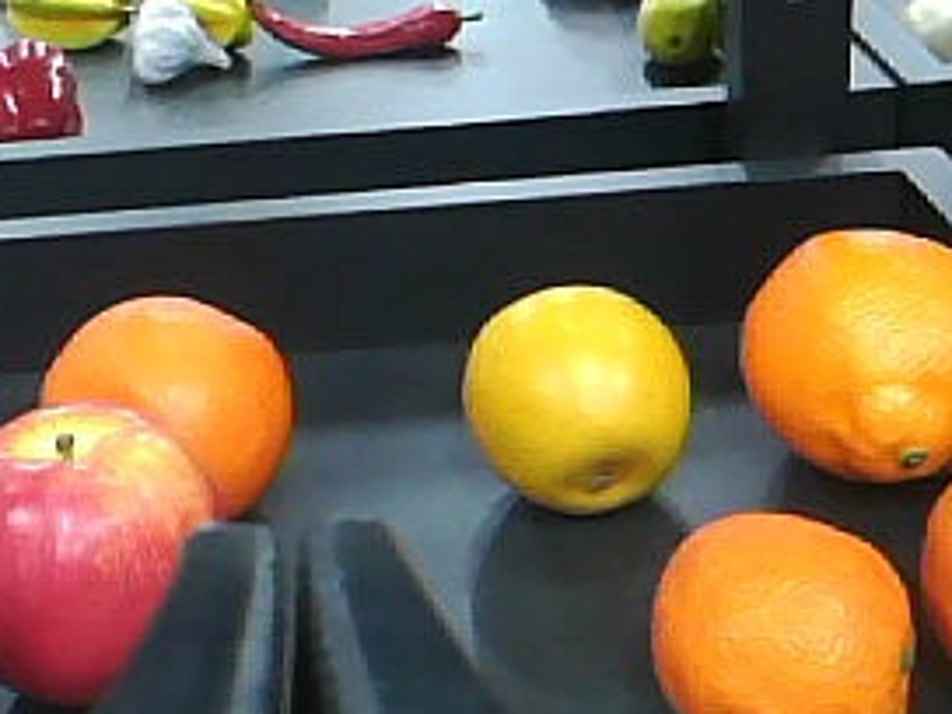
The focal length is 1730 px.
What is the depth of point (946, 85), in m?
0.860
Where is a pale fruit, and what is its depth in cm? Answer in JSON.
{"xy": [575, 376], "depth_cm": 62.8}
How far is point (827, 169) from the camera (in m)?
0.785
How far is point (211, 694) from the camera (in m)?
0.092
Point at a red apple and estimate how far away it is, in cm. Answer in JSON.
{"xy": [68, 516], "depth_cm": 55.3}
